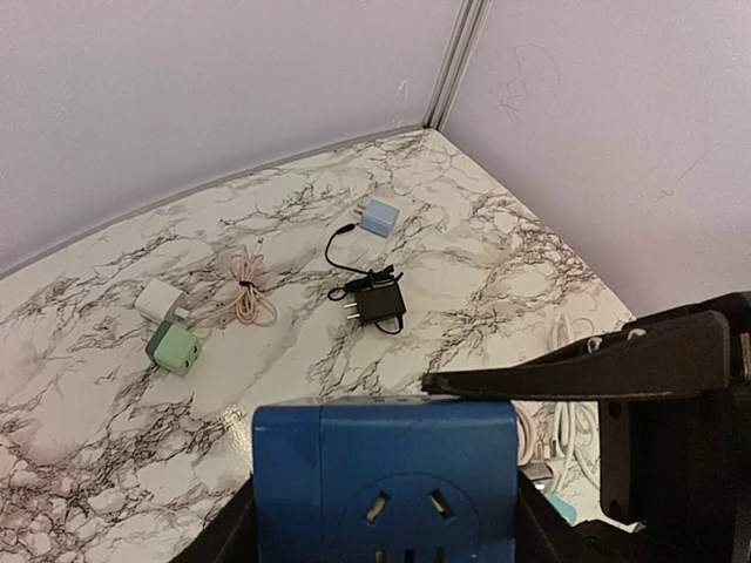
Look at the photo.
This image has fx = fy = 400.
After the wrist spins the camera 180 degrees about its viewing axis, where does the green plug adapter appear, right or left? right
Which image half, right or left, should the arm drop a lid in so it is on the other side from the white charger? right
